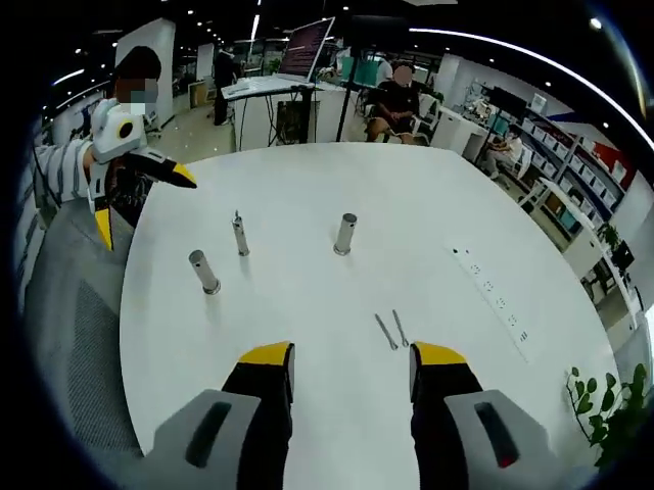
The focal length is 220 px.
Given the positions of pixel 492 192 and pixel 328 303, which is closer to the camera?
pixel 328 303

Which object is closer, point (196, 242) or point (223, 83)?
point (196, 242)

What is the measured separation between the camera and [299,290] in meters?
0.270

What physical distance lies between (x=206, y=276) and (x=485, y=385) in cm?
39.1

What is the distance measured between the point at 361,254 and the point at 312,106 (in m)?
1.964

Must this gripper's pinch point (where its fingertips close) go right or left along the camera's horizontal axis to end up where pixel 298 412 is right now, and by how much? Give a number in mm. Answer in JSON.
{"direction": "left", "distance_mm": 47}

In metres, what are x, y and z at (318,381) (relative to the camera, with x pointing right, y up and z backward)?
(-0.024, -0.139, -0.198)

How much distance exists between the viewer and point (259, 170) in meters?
0.442

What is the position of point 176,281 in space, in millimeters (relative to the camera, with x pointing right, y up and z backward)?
(-230, -44, -237)

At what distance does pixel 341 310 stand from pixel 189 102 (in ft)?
18.994

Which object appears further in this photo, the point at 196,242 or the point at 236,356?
the point at 196,242

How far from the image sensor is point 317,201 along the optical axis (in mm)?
396

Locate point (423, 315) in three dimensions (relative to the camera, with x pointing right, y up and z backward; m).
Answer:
(0.112, -0.090, -0.272)

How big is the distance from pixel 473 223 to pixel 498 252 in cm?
9.7

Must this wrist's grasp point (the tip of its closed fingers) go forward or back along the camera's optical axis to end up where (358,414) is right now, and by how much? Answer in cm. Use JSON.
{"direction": "forward", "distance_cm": 5.3}

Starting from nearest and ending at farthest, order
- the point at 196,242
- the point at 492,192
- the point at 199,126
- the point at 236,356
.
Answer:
the point at 236,356, the point at 196,242, the point at 492,192, the point at 199,126

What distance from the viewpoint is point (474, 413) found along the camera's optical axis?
0.145 feet

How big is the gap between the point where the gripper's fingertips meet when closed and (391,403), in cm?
13.5

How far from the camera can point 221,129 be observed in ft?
8.066

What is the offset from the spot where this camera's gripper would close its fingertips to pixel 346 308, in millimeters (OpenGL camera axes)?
(3, -11, -138)

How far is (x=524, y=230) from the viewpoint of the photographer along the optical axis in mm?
519

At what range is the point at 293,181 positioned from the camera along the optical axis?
432 millimetres

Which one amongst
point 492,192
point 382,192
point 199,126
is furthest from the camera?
point 199,126

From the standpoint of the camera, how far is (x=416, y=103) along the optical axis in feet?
6.011

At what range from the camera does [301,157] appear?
1.674ft

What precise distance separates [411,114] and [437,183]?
1.843 metres

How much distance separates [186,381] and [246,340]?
94 millimetres
